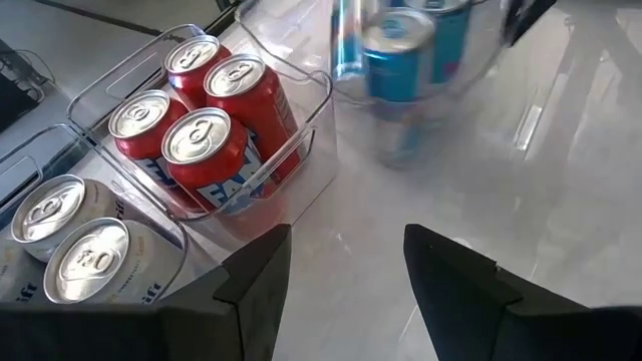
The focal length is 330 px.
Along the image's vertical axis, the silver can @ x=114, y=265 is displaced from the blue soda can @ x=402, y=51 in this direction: down.
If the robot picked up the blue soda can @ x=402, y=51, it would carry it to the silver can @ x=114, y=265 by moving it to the left in the frame.
